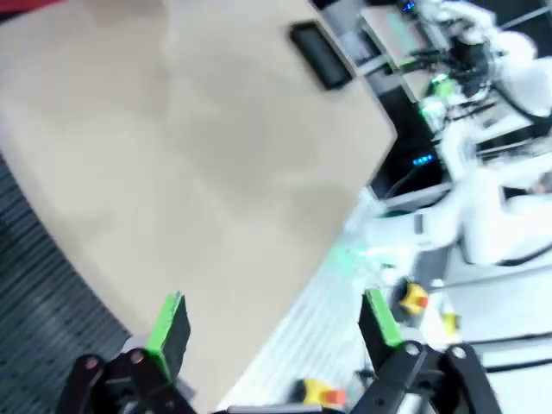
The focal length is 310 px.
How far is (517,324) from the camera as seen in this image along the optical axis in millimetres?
1985

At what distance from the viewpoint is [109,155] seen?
0.331m

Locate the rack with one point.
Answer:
[35, 301]

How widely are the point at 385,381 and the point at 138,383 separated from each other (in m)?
0.075

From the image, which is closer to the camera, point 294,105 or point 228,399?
point 228,399

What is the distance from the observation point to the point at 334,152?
631 mm

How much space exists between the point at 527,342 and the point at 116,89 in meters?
1.043

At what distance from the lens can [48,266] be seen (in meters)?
0.241

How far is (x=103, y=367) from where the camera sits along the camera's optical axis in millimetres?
83

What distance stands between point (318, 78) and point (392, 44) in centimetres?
121.3

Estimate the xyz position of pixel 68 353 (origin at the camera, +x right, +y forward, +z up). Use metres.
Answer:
(-0.196, 0.229, -0.134)

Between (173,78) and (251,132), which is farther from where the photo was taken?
(251,132)

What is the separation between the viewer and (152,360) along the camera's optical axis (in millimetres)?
91

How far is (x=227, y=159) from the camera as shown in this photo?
44.9cm

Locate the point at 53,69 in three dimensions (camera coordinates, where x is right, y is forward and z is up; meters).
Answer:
(-0.280, 0.295, 0.180)

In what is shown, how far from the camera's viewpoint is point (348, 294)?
2.544ft

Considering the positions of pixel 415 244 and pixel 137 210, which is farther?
pixel 415 244

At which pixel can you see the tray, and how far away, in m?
[321, 55], 0.682 m

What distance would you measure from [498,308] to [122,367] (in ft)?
10.162
